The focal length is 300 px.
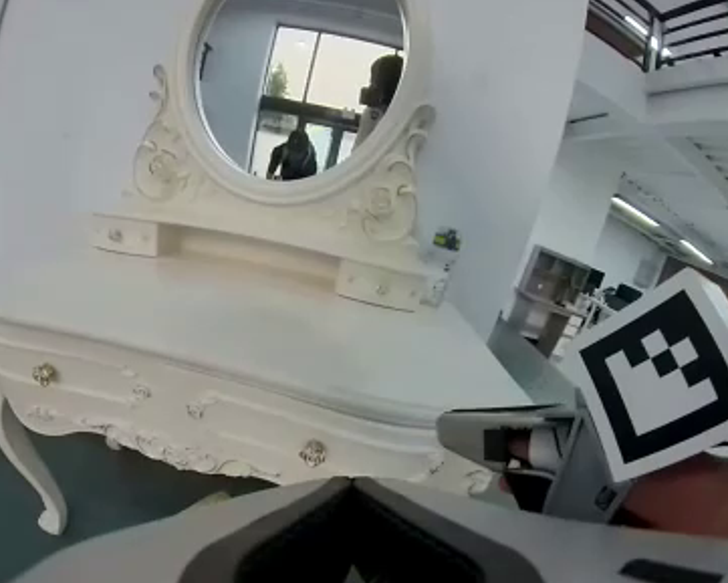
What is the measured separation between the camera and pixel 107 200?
60.7cm

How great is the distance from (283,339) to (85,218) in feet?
2.309

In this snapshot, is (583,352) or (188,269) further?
(188,269)

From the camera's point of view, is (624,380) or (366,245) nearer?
(624,380)

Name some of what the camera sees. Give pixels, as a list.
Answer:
- oval mirror (301, 67)

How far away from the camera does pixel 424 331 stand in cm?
53.9

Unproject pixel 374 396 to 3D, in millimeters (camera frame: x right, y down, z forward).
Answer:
(12, 117, 324)

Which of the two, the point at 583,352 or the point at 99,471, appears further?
the point at 99,471

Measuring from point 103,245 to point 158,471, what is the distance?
0.775 meters

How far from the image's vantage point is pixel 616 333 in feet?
0.348

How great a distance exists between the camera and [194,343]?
331mm

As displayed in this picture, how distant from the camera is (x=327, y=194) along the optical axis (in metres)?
0.640

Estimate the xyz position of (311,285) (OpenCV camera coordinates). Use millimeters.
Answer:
(-107, -13, 617)

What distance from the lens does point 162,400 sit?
336mm

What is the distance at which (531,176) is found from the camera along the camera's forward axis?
2.265 feet

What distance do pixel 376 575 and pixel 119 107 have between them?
36.27 inches

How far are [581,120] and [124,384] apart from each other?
429.1 cm

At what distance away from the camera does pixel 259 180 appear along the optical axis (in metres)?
0.627
